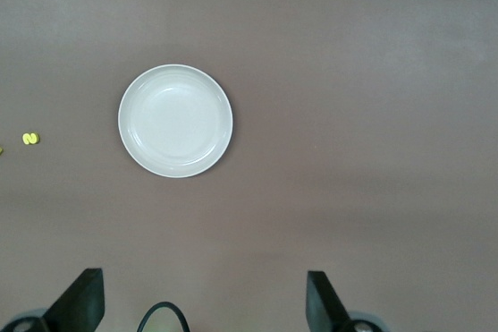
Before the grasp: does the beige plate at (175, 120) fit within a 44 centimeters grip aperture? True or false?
true
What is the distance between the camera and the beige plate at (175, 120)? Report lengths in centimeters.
62.4 centimeters
